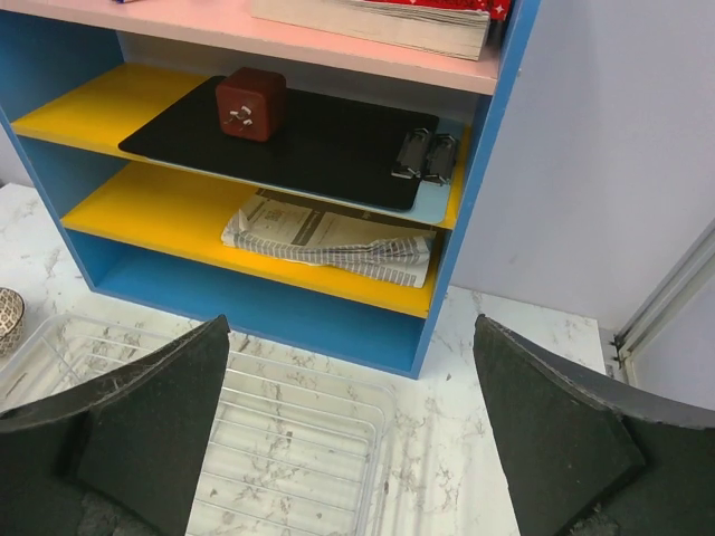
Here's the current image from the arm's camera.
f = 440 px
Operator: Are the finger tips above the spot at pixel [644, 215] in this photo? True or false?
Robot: False.
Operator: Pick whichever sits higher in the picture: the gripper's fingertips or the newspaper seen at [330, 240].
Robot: In the picture, the newspaper seen at [330, 240] appears higher than the gripper's fingertips.
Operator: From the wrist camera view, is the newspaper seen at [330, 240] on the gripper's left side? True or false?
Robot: True
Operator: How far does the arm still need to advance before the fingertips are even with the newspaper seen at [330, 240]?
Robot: 301 millimetres in the pointing direction.
